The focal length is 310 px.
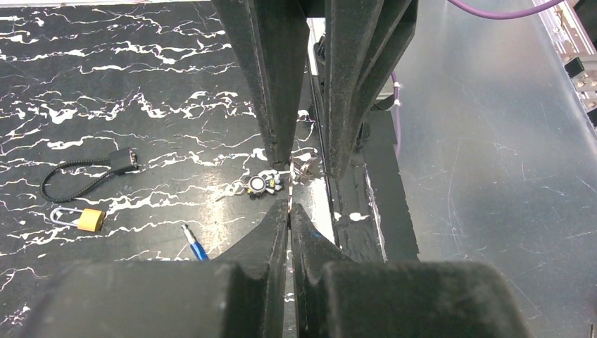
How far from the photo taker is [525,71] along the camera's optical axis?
1.923 ft

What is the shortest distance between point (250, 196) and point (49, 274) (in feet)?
0.954

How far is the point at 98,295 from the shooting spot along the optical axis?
0.103ft

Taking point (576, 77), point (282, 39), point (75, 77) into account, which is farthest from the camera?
point (576, 77)

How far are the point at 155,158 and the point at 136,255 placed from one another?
14.8cm

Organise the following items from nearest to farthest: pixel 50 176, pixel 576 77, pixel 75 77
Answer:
1. pixel 50 176
2. pixel 75 77
3. pixel 576 77

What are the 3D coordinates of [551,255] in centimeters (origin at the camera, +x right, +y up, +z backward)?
(40.1, -12.9, -46.6)

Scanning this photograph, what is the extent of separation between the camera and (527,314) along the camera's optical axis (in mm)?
434

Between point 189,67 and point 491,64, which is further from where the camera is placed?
point 491,64

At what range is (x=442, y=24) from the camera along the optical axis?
613 mm

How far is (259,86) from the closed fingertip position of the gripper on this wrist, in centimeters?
6.1

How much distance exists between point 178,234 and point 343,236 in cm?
24.3

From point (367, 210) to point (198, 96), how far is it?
1.111 feet

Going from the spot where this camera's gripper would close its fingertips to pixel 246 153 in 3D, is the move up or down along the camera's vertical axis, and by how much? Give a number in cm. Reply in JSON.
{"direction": "up", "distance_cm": 4.7}

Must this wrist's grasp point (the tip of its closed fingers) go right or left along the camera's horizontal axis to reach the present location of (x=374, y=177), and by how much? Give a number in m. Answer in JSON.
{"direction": "right", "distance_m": 0.134}

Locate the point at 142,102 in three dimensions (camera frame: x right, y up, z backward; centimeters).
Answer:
(-25.2, 11.6, -50.7)

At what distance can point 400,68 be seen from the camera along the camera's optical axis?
56.7 centimetres

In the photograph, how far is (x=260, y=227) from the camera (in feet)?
0.353

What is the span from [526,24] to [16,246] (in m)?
0.989

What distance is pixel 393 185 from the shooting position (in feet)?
1.599

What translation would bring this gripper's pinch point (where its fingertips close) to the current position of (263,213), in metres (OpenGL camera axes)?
(-0.042, -0.045, -0.310)

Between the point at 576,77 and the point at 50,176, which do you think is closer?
the point at 50,176

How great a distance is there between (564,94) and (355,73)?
2.285 feet

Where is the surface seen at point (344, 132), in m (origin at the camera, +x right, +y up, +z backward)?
(0.019, 0.015, -0.113)

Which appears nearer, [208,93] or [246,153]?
[246,153]

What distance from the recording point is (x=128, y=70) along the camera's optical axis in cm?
52.6

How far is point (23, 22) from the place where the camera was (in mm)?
545
